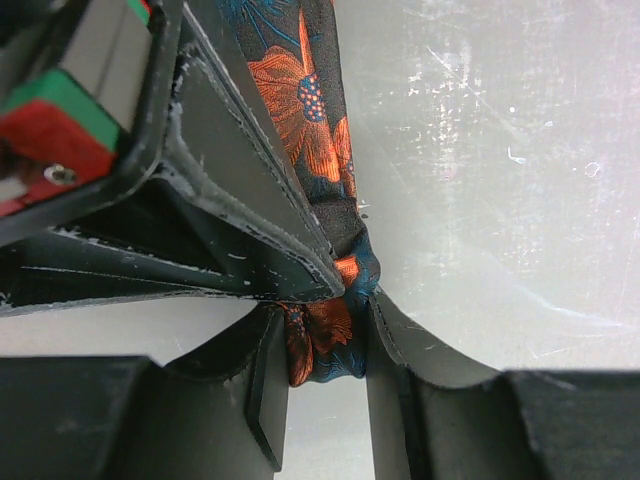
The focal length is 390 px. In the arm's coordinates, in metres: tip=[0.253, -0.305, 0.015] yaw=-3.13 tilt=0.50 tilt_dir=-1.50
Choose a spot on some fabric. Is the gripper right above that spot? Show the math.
Fabric: pixel (287, 37)
Where the gripper would land: (327, 290)
Offset right in the picture ~ -0.011 m
Offset up in the picture ~ 0.086 m
Picture right, in the arm's axes = (cos(yaw), sin(yaw)) = (cos(-3.13), sin(-3.13)) = (-1.000, -0.012)
Picture up, in the arm's axes = (-sin(yaw), cos(yaw)) = (0.012, -1.000)
Move = offset right * picture right + offset up * picture up = -0.011 * (-1.000, -0.012) + 0.086 * (0.012, -1.000) = (0.012, -0.086) m
Goal = tip + move = (0.253, -0.305) + (0.012, -0.086) = (0.265, -0.391) m
Distance to move = sqrt(0.012**2 + (-0.086)**2) = 0.087 m
Lined up (within 0.02 m)? 0.087 >= 0.02, so no
